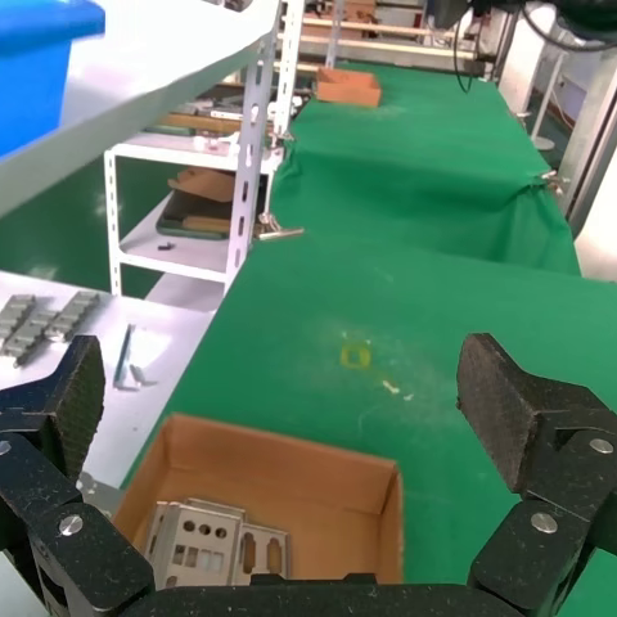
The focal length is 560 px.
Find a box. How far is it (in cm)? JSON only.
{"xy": [342, 86], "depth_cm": 155.1}
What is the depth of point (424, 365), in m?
0.589
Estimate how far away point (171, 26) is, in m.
0.537
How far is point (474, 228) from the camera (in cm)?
127.4
